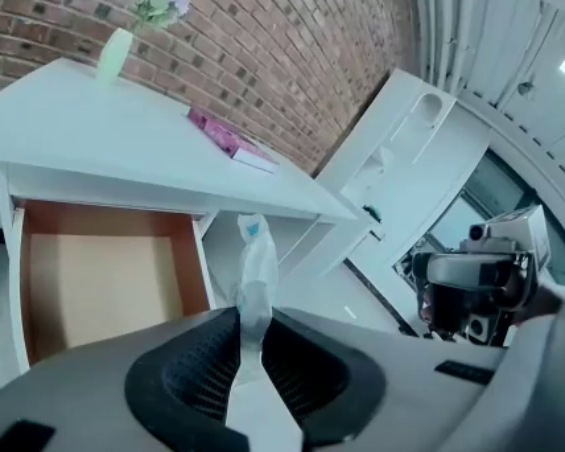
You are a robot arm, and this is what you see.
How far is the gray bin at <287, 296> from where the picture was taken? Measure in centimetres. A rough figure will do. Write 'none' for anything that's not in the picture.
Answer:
none
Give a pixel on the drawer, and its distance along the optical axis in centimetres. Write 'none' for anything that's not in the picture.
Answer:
<97, 286>, 25 cm
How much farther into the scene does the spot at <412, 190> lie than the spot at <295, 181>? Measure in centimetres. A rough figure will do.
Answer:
approximately 174 cm
